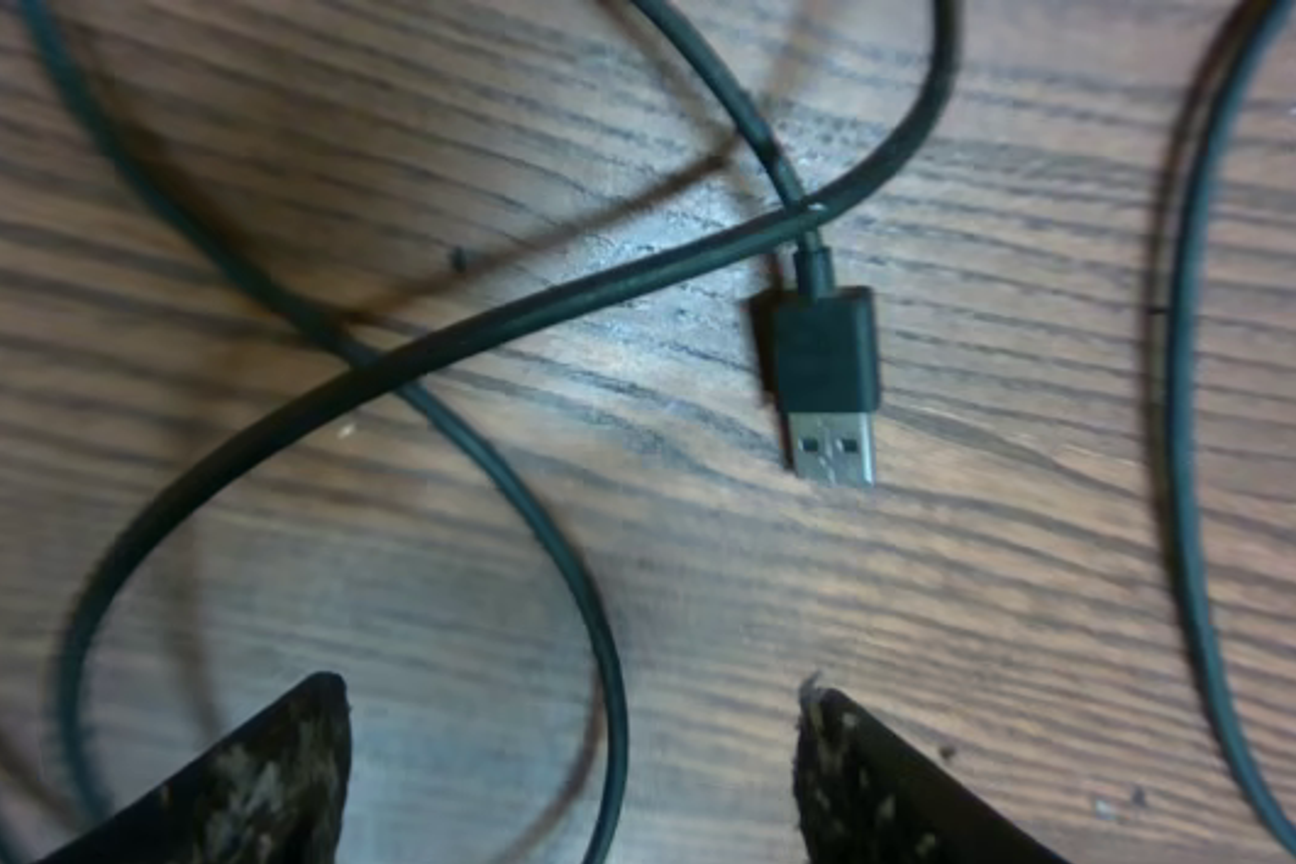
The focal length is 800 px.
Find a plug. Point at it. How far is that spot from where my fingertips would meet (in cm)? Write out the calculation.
Where the fingertips would meet: pixel (577, 722), depth: about 9.5 cm
Plug: pixel (818, 328), depth: about 11.5 cm
Ahead = object depth - fingertip depth = 11.5 - 9.5 = 2.0 cm
Right of the fingertips: about 3.5 cm
Down from the fingertips: about -5.0 cm
Total distance = sqrt(ahead^2 + right^2 + down^2) = sqrt(2.0^2 + 3.5^2 + (-5.0)^2) = 6.4 cm
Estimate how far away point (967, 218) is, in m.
0.125
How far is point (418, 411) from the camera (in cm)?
12.0
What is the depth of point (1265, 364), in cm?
13.9
